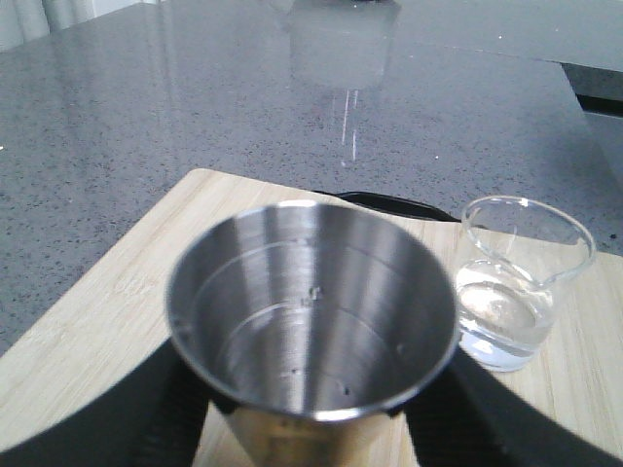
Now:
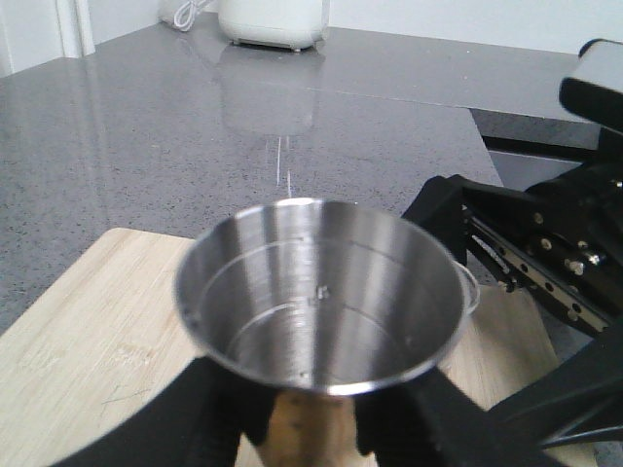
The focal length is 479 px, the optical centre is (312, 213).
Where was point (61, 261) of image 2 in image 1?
[148, 197]
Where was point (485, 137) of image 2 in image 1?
[579, 95]
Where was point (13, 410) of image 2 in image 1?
[110, 331]
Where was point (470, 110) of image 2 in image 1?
[562, 65]
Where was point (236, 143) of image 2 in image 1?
[311, 92]
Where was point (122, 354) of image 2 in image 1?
hidden
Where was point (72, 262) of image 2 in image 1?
[157, 199]
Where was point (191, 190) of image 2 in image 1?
[268, 136]
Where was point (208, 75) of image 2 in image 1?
[282, 22]
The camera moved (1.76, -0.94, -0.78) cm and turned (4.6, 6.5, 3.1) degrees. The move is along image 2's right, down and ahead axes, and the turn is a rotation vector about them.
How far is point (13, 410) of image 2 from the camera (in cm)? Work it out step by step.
Match in image 1: (110, 331)
Lens distortion: small
Corrected for the turn = (110, 331) rotated by (-4.6, -6.5, -3.1) degrees = (45, 394)
Parallax in x = 45 − 13 = 32 px
Pixels from centre = 45 − 312 = -267 px
Depth = (focal length × move right − pixels from centre × move ahead) ÷ parallax = (479 × 1.76 − (-267) × (-0.78)) ÷ 32 = (843.04 − 208.26) ÷ 32 = 634.78 ÷ 32 = 19.8 cm
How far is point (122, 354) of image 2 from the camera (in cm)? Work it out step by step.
Match in image 1: hidden, so can't triangulate
Depth ≈ 23.3 cm
